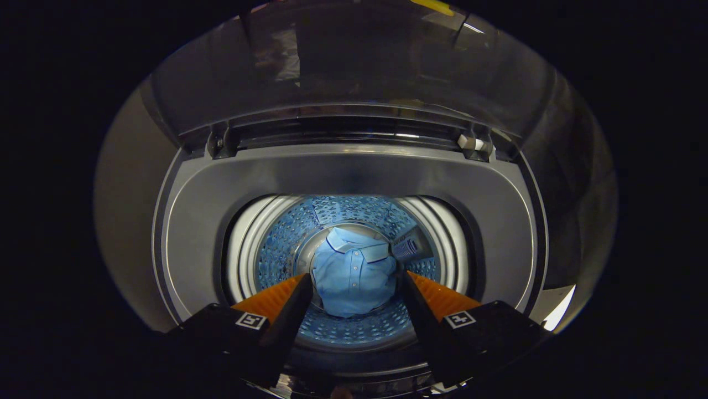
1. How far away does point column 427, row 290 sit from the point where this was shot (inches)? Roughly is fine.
5 inches.
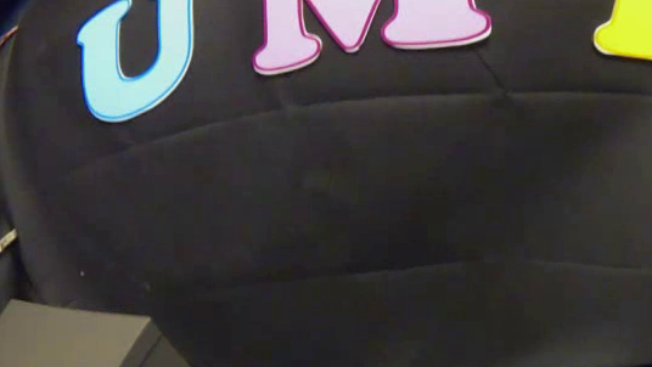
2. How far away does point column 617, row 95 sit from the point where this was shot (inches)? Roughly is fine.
19 inches.
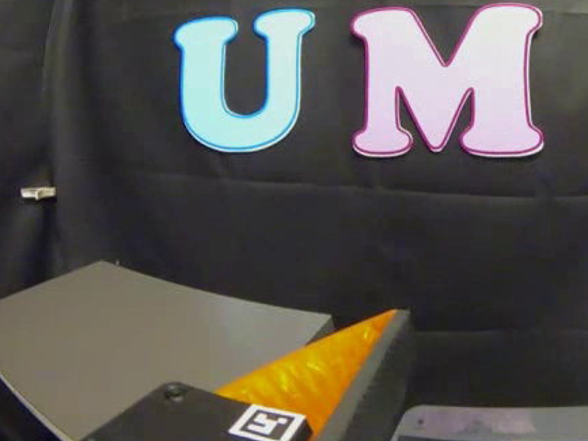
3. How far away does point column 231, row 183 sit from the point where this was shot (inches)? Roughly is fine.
38 inches.
